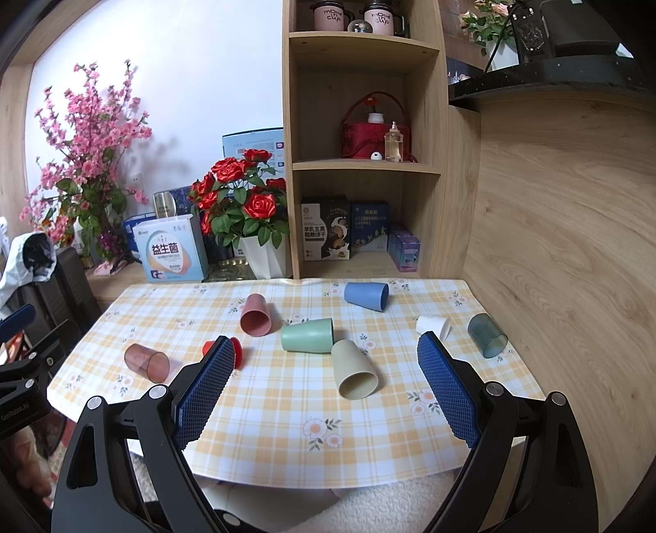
Of the two, the surface at x=440, y=120 and the surface at x=413, y=205, the one nearest the camera is the surface at x=440, y=120.
Measured point to point, the surface at x=498, y=152 and the surface at x=472, y=406 are 27.2 inches apart.
Along the camera's viewing axis, the surface at x=352, y=311 is 25.6 inches out.
From the look of it, the surface at x=247, y=367 is 19.0 inches from the camera.
